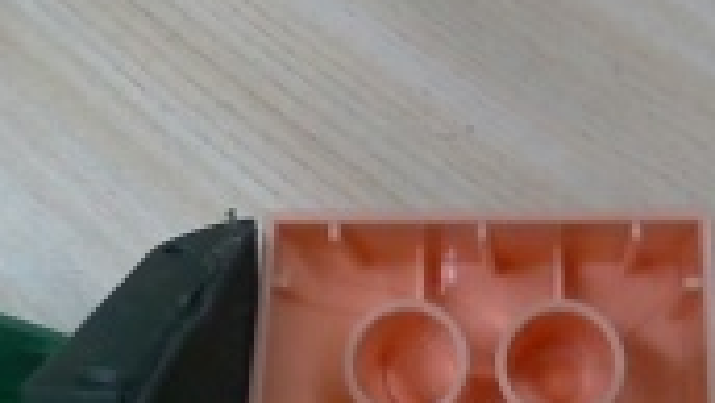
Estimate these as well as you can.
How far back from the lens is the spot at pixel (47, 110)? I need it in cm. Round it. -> 14 cm
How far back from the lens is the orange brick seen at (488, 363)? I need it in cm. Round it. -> 9 cm
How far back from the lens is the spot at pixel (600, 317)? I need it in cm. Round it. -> 8 cm
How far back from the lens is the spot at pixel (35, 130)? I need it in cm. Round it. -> 14 cm
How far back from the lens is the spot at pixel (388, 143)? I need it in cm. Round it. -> 13 cm
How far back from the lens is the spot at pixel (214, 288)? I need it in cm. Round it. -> 8 cm
